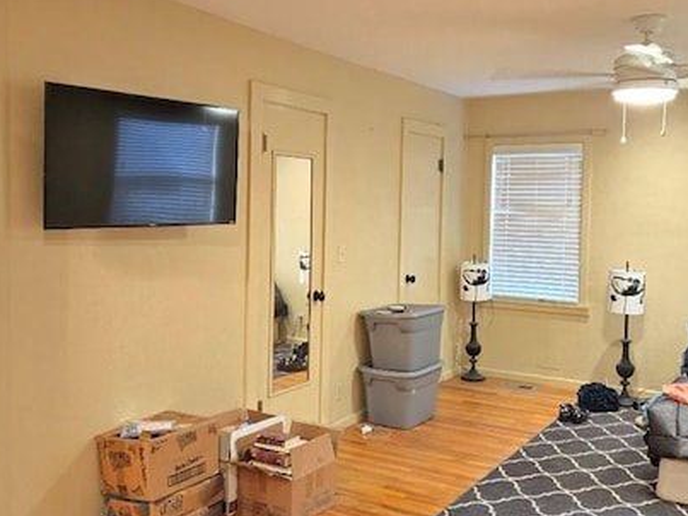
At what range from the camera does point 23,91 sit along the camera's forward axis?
2931mm

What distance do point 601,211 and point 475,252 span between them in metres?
1.20

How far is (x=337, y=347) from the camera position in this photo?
16.4 feet

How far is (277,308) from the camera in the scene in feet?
14.5

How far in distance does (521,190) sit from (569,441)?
243 cm

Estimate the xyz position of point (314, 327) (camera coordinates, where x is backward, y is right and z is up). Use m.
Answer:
(-4.76, -0.19, -0.45)

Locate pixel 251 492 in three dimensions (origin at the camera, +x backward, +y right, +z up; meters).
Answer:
(-3.57, -0.44, -1.13)

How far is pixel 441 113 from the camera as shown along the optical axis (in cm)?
618

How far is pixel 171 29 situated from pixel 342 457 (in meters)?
2.62

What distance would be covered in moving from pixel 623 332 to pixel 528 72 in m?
2.31

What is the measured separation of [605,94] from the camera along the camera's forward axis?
19.4 feet

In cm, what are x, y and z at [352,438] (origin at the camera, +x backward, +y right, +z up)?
(-485, 6, -119)

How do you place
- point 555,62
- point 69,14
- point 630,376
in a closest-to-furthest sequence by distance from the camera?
point 69,14, point 555,62, point 630,376

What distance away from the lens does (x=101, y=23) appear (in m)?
3.24

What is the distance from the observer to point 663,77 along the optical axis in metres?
3.66

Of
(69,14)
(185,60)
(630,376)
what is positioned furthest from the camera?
(630,376)

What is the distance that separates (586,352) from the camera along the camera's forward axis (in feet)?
20.1

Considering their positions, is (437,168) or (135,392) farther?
(437,168)

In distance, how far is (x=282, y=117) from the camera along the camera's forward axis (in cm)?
435

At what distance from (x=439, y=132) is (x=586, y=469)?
9.96ft

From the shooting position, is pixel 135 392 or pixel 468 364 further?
pixel 468 364

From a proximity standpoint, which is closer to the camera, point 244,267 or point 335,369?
point 244,267

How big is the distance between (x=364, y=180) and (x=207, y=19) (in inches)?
69.9
